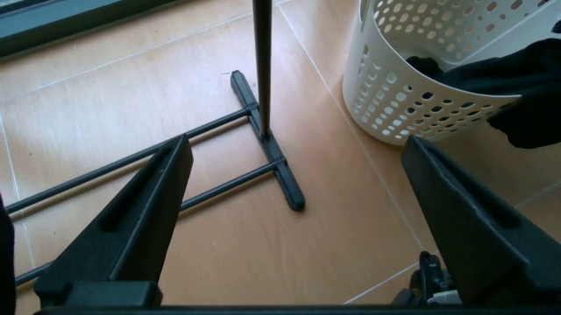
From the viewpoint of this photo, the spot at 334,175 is 30.4 in away.
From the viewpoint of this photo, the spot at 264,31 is 16.1 in away.
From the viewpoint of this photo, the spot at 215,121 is 30.8 in away.
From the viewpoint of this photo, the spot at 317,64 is 34.8 in away.
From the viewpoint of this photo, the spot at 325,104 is 33.2 in away.
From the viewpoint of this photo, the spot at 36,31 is 31.9 in away.
